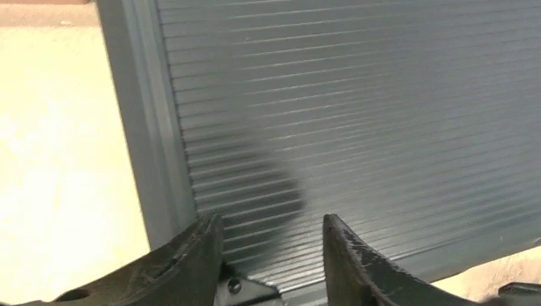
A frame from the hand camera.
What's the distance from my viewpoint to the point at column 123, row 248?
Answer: The estimated depth of the point at column 123, row 248 from the camera is 24.2 centimeters.
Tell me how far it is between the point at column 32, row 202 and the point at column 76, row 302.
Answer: The real-world distance between the point at column 32, row 202 and the point at column 76, row 302 is approximately 19.2 centimeters.
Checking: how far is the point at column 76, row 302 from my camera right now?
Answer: The point at column 76, row 302 is at a depth of 6.7 centimeters.
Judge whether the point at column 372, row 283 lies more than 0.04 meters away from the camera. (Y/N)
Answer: Y.
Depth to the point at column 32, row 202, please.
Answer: From where the picture was taken, the point at column 32, row 202 is about 22.7 centimeters away.
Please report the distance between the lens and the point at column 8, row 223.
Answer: The point at column 8, row 223 is at a depth of 22.6 centimeters.
